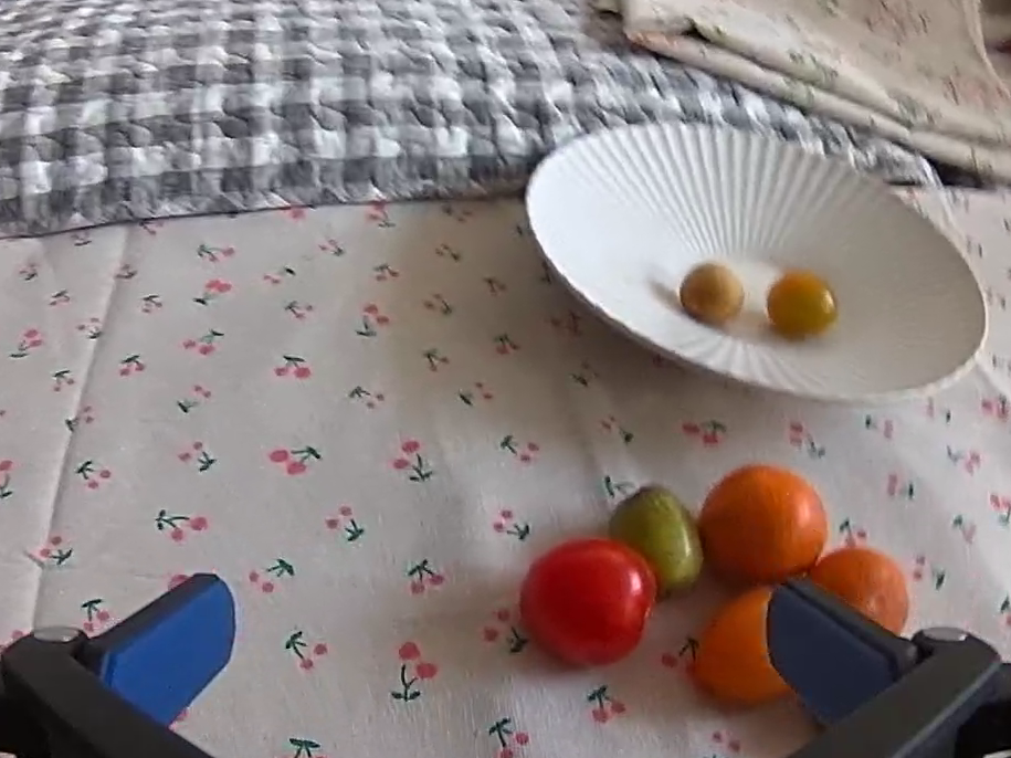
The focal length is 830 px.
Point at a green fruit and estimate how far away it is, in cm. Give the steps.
Pixel: (659, 537)
Edges: (627, 498), (697, 579)
Size in pixels = sqrt((697 - 627)^2 + (579 - 498)^2) = 107 px
True size ≈ 3.4 cm
Depth = focal length * true size / size in pixels = 830 * 3.4 / 107 = 26.4 cm
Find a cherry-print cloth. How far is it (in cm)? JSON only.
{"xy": [71, 421], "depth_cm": 28.8}
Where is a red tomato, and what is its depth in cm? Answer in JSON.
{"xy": [585, 600], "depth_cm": 22.3}
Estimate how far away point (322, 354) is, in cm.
32.8
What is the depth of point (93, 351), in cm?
31.8
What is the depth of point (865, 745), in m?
0.067
